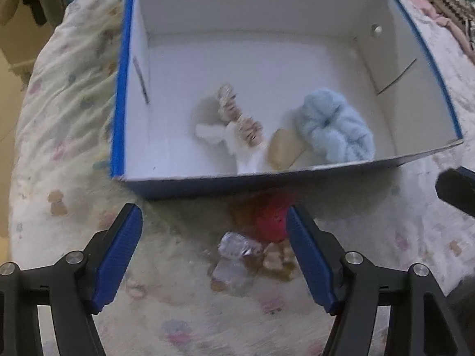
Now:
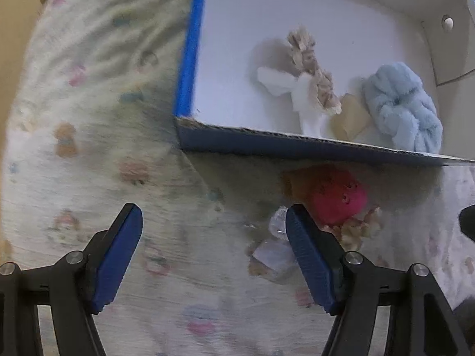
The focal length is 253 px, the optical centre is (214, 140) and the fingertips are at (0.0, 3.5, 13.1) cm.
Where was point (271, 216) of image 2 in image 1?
[220, 241]
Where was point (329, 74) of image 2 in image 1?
[250, 118]
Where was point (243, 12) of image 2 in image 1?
[179, 79]
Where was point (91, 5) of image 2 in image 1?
[62, 91]
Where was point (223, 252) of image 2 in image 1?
[187, 275]
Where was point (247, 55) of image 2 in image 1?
[186, 115]
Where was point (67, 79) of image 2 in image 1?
[52, 155]
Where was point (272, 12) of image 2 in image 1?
[204, 73]
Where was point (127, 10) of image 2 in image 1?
[89, 94]
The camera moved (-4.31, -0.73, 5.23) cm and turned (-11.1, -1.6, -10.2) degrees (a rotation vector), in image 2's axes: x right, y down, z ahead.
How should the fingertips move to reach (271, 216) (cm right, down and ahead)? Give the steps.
Same point in image 1: (220, 241)
Lens distortion: small
Without the rotation = (220, 241) rotated by (11.1, 1.6, 10.2) degrees = (214, 188)
Shift in x = 214 - 271 = -57 px
Pixels from centre = 214 - 214 = 0 px
Depth = (focal length × move right - pixels from centre × move ahead) / shift = (253 × (-4.31) - 0 × 5.23) / (-57) = (-1090.43 - 0) / (-57) = -1090.43 / (-57) = 19.1 cm
Right of the camera ≈ 4.5 cm
Down from the camera ≈ 6.0 cm
From the fingertips = (right, down, depth) - fingertips = (4.5, 6.0, 19.1) - (0.0, 3.5, 13.1) = (4.5, 2.5, 6.0) cm
Would closing now pinch that exact spot? no
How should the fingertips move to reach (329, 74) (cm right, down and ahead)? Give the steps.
Same point in image 1: (250, 118)
Lens distortion: too large to triangulate
Depth ≈ 18.1 cm
Right of the camera ≈ 9.1 cm
Down from the camera ≈ -5.2 cm
From the fingertips = (right, down, depth) - fingertips = (9.1, -5.2, 18.1) - (0.0, 3.5, 13.1) = (9.1, -8.7, 5.0) cm
Would closing now pinch that exact spot? no
